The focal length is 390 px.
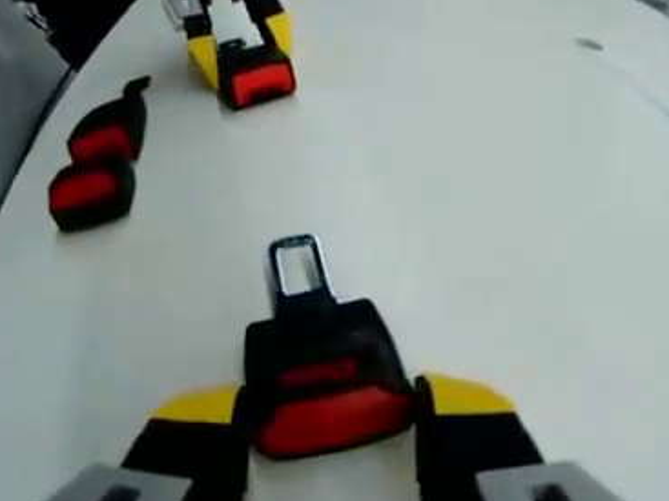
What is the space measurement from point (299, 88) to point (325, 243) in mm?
157

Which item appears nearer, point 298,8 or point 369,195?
point 369,195

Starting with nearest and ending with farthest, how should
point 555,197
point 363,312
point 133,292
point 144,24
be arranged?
1. point 363,312
2. point 133,292
3. point 555,197
4. point 144,24

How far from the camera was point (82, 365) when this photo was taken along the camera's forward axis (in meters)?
0.139

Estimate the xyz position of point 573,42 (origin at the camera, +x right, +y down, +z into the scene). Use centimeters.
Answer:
(28.6, -23.5, 33.8)

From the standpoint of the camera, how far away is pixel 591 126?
0.226 m

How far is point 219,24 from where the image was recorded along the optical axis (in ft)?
1.371

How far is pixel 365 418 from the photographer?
0.106 m

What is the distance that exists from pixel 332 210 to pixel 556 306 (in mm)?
116

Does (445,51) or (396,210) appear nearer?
(396,210)

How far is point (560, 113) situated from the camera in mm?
237

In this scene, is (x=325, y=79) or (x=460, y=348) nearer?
(x=460, y=348)

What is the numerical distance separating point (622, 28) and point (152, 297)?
702mm

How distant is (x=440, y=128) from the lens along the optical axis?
0.751 ft

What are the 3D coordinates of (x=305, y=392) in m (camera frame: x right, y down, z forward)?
(-0.008, 0.042, 0.108)

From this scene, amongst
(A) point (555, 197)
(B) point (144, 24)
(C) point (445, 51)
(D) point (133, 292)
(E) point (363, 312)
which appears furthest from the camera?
(B) point (144, 24)

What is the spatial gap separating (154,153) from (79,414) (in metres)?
0.177

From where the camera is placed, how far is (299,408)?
0.105 metres

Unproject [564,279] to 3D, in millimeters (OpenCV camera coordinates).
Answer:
(104, 15, 152)

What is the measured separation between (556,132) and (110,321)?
0.288 metres

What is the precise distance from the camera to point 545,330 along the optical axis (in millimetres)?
138

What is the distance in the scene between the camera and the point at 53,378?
0.134 metres
